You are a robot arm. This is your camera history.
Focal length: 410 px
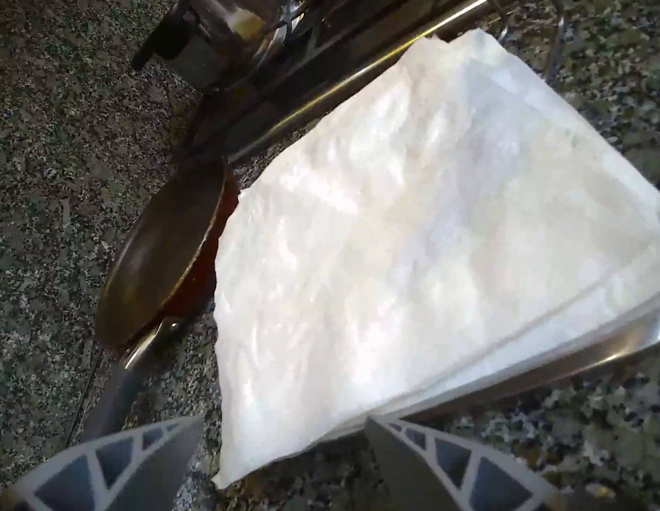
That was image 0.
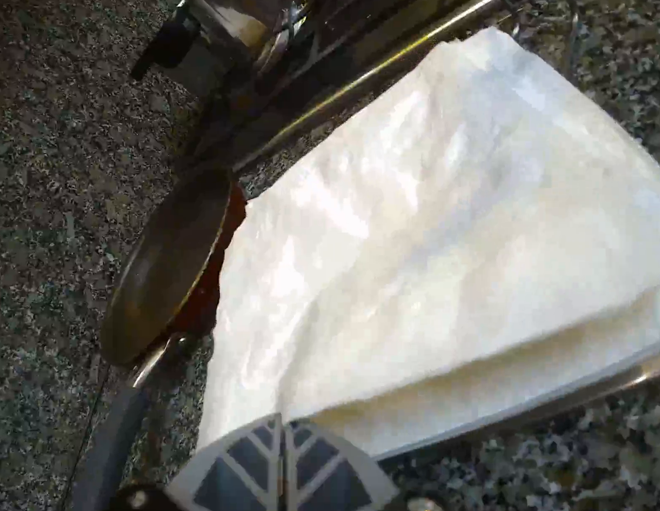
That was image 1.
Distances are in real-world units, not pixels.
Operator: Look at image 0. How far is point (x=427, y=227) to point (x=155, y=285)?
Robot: Roughly 30.6 centimetres.
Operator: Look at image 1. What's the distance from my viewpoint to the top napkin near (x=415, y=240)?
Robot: Roughly 14.5 centimetres.
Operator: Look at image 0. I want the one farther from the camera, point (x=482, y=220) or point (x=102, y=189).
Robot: Point (x=102, y=189).
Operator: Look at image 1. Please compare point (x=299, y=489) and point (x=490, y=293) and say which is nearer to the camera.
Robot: Point (x=299, y=489).
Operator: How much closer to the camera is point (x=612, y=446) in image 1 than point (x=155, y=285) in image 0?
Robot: 26.3 centimetres.
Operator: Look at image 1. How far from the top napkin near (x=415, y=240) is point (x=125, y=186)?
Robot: Roughly 47.6 centimetres.
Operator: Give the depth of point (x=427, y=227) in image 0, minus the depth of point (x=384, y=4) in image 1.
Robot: -18.6 centimetres.
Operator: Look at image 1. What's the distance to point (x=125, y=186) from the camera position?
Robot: Roughly 50.9 centimetres.
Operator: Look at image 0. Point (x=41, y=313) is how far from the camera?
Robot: Roughly 39.2 centimetres.
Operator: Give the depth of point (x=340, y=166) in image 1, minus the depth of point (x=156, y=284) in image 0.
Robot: -17.9 centimetres.
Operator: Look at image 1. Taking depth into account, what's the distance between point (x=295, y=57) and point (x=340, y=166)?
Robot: Roughly 24.8 centimetres.
